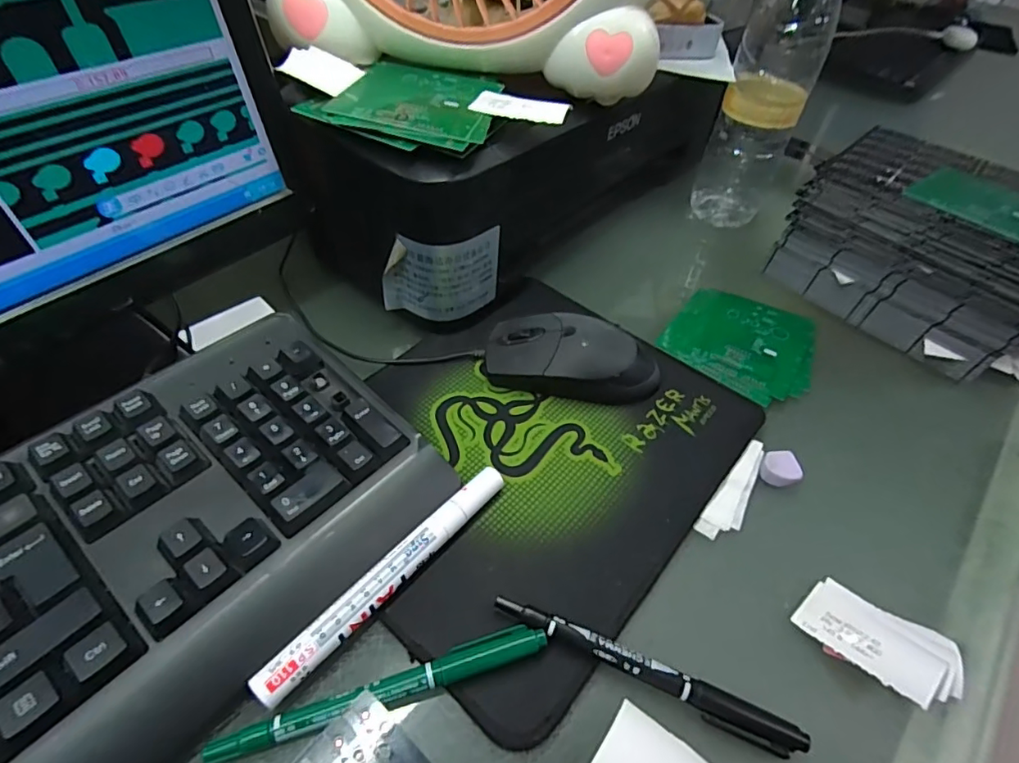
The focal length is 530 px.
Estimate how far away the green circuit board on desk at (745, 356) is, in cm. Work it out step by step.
Opposite edges: (677, 313), (809, 388)
Actual size across the view ≈ 11.1 cm
Size in the image = √((809 − 677)² + (388 − 313)²) = 152 px
Distance from the camera = focal length × actual size / size in the image = 530 × 11.1 / 152 = 38.7 cm
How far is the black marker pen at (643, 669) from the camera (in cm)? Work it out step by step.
Opposite edges: (494, 600), (808, 751)
Actual size across the view ≈ 15.3 cm
Size in the image = √((808 − 494)² + (751 − 600)²) = 348 px
Distance from the camera = focal length × actual size / size in the image = 530 × 15.3 / 348 = 23.3 cm
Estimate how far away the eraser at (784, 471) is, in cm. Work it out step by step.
Opposite edges: (759, 472), (803, 472)
Actual size across the view ≈ 2.6 cm
Size in the image = 803 − 759 = 44 px
Distance from the camera = focal length × actual size / size in the image = 530 × 2.6 / 44 = 31.3 cm
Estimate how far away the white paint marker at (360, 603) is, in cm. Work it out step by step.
Opposite edges: (257, 698), (499, 472)
Actual size across the view ≈ 15.9 cm
Size in the image = √((499 − 257)² + (698 − 472)²) = 331 px
Distance from the camera = focal length × actual size / size in the image = 530 × 15.9 / 331 = 25.5 cm
